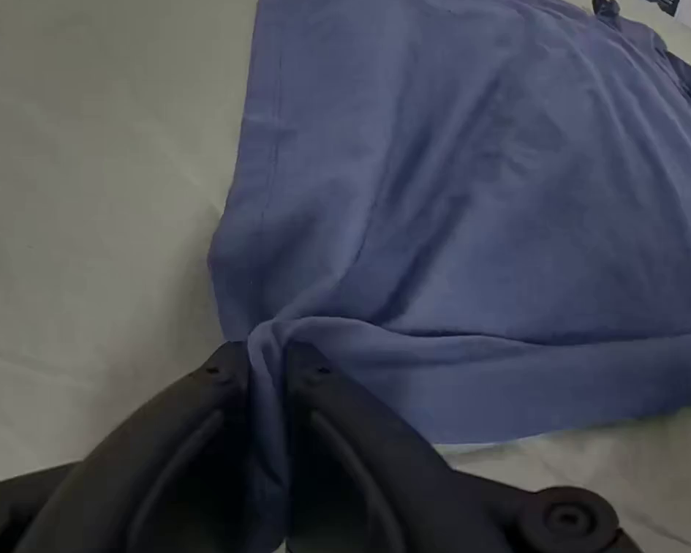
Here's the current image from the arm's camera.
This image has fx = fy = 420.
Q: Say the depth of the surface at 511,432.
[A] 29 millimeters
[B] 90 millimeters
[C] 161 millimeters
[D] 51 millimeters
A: C
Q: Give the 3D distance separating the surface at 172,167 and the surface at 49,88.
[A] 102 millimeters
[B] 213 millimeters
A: A
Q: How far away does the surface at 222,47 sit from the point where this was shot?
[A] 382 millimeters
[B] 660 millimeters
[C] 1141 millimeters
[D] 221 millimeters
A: D
